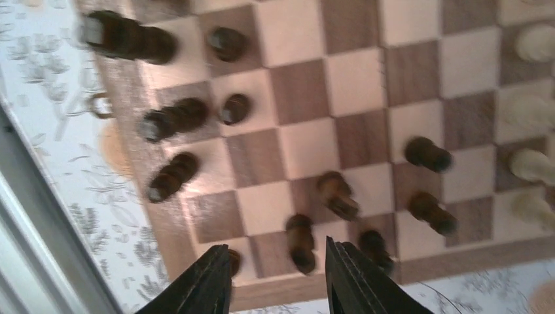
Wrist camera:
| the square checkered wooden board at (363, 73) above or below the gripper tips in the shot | above |
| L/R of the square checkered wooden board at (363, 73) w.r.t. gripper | right |
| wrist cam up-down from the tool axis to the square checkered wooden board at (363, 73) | up by 5.0 centimetres |
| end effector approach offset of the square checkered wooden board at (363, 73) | 7.8 centimetres |
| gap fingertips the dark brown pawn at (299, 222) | 6.6 centimetres |
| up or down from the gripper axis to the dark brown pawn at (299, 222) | down |
